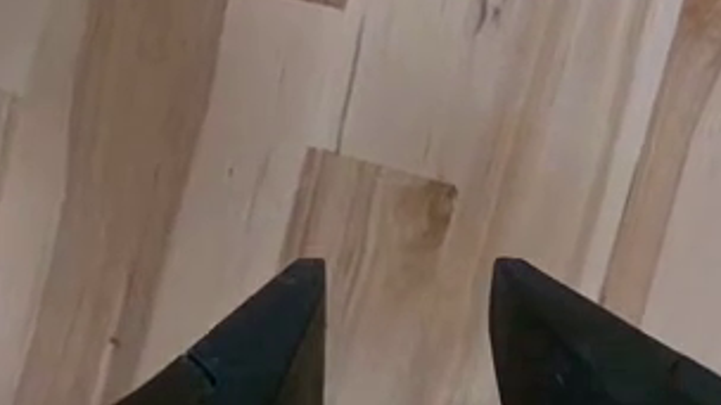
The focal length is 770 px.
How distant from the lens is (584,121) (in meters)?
0.208

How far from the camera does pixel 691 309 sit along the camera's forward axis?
0.683ft

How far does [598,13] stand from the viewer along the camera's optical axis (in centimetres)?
20.6

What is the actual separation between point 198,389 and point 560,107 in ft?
0.533

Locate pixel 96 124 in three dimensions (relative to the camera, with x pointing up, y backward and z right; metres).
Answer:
(0.023, -0.226, -0.079)

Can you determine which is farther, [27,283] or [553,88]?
[27,283]

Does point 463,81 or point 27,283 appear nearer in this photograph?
point 463,81

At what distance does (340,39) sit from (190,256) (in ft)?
0.252

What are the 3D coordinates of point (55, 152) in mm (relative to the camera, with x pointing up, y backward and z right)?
(15, -228, -91)

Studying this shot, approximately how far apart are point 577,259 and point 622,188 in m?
0.023

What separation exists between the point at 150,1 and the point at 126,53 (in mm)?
17

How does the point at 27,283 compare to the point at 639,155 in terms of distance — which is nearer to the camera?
the point at 639,155

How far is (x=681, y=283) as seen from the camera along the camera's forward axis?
0.208 m

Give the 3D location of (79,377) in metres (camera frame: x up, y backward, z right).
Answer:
(-0.053, -0.232, -0.085)

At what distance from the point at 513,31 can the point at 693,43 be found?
47 mm

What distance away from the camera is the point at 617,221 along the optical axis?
0.209 metres

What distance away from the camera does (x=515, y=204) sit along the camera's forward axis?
0.696 ft

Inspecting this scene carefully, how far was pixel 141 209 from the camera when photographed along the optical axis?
0.226m

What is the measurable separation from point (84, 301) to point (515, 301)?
17.2 centimetres

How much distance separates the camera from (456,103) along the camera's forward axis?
212 millimetres

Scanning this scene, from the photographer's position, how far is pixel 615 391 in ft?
0.228
